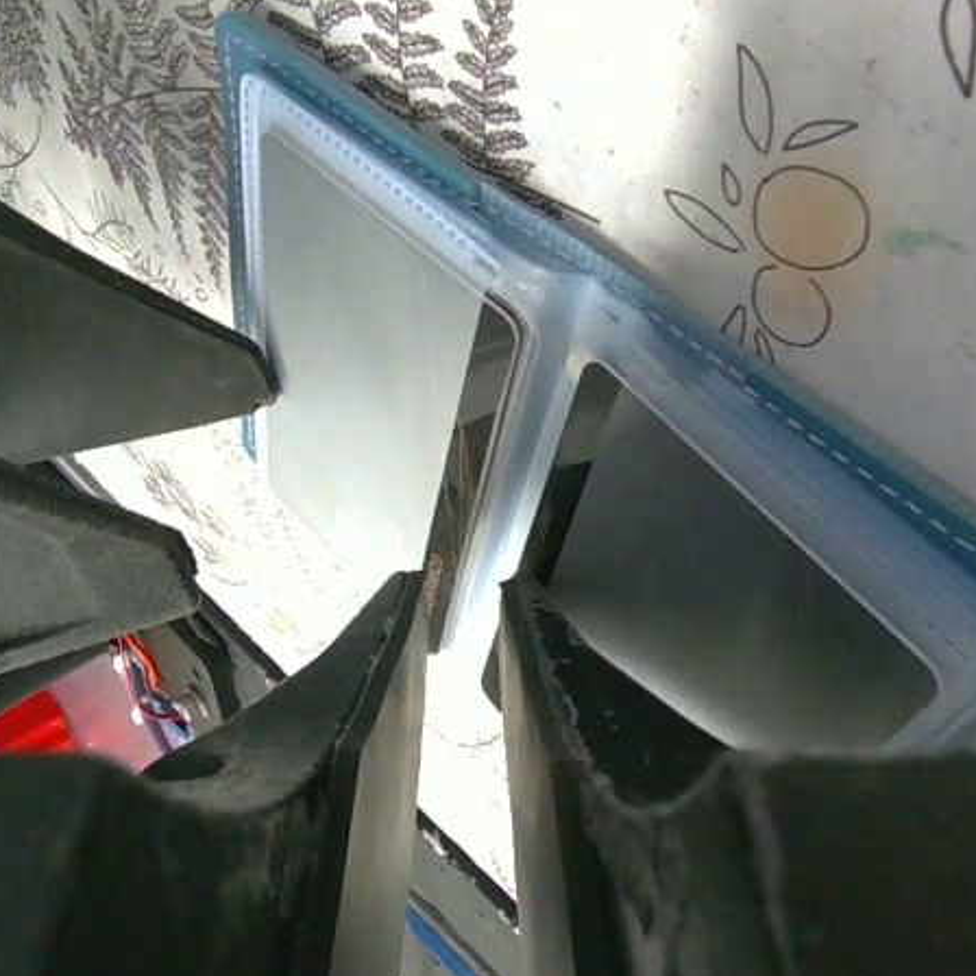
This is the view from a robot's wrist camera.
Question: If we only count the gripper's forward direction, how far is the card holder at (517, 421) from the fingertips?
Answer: 0.7 cm

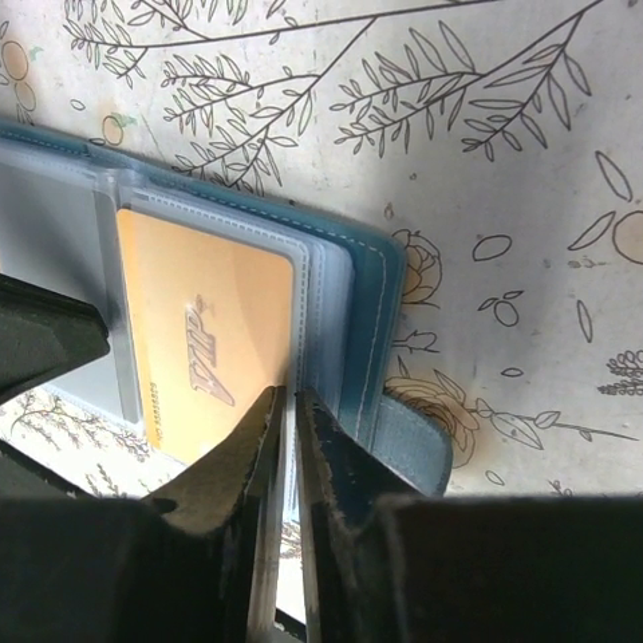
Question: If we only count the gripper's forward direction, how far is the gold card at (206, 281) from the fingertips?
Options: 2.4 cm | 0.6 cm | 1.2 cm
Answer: 2.4 cm

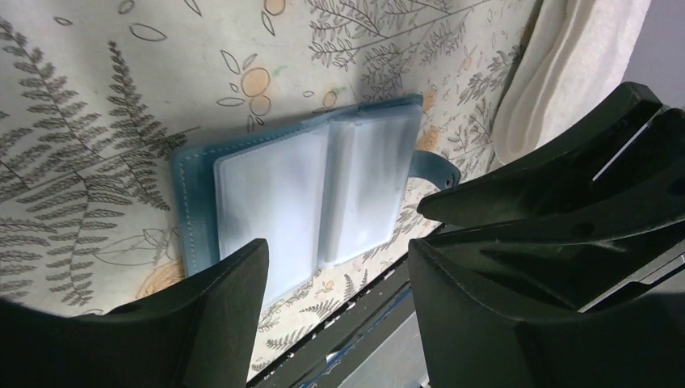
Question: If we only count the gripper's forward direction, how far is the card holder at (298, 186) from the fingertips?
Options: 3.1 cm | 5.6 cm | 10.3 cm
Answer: 3.1 cm

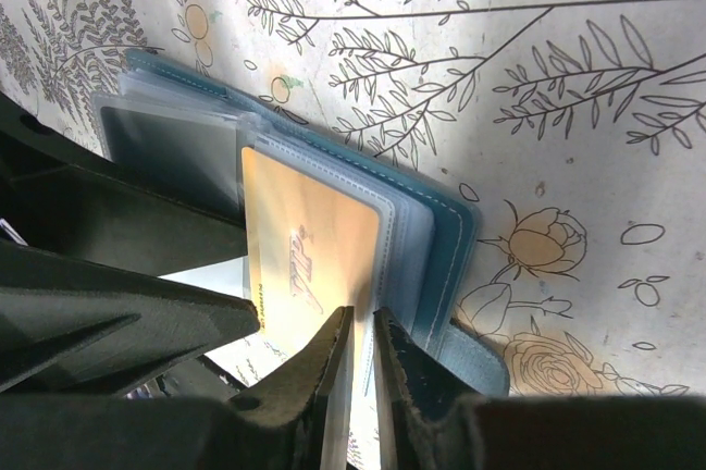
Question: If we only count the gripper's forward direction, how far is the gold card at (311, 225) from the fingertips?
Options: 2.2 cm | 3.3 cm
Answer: 2.2 cm

